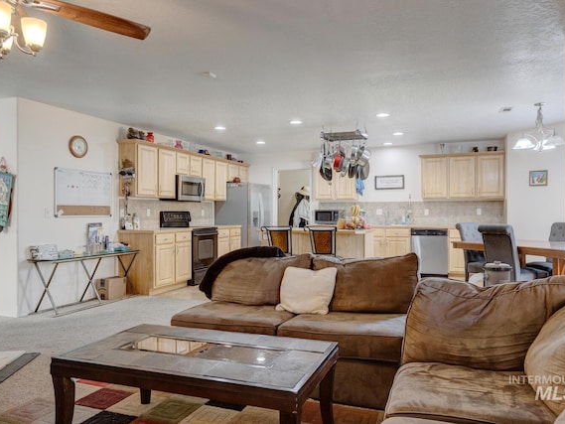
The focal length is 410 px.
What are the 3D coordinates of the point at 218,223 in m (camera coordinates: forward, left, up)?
(8.20, 1.28, -0.24)

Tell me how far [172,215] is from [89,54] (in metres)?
3.72

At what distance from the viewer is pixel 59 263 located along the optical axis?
509cm

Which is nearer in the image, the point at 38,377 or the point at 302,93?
the point at 38,377

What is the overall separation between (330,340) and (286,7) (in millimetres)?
2094

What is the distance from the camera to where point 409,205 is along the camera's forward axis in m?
7.81

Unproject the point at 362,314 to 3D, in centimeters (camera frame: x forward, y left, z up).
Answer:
(280, -56, -71)

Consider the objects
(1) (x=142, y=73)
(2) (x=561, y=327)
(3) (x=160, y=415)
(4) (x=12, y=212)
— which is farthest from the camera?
(4) (x=12, y=212)

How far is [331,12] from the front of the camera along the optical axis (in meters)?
2.65

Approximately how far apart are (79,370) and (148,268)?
13.5 ft

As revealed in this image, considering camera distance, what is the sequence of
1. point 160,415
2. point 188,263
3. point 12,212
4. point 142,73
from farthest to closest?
point 188,263, point 12,212, point 142,73, point 160,415

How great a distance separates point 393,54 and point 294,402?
2.85 metres

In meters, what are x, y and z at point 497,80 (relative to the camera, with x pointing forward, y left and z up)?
(4.00, -2.14, 1.30)

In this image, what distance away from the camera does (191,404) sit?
8.03ft

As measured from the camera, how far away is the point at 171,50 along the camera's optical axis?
3.28 metres

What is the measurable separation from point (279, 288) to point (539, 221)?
5.30 meters

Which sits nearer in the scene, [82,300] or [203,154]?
[82,300]

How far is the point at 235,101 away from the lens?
15.7ft

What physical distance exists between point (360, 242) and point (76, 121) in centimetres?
412

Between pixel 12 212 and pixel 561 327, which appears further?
pixel 12 212

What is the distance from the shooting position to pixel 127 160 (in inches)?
234

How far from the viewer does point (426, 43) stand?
3125 mm

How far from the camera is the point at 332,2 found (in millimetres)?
2527
